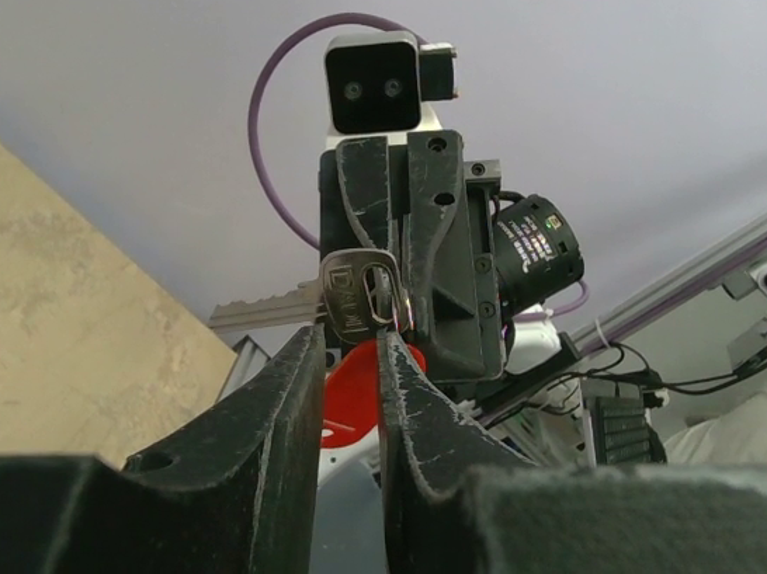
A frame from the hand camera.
Operator: Estimate how far the flat silver metal key @ column 357, row 294 sits to the left or right of the gripper tips. I need it in cm. Return JSON. Positive means right.
Robot: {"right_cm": 0.2}
Operator: How far forward, along the gripper's axis, is the flat silver metal key @ column 357, row 294 from the tips of the jaws (cm)? Return JSON.
Robot: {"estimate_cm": 1.1}
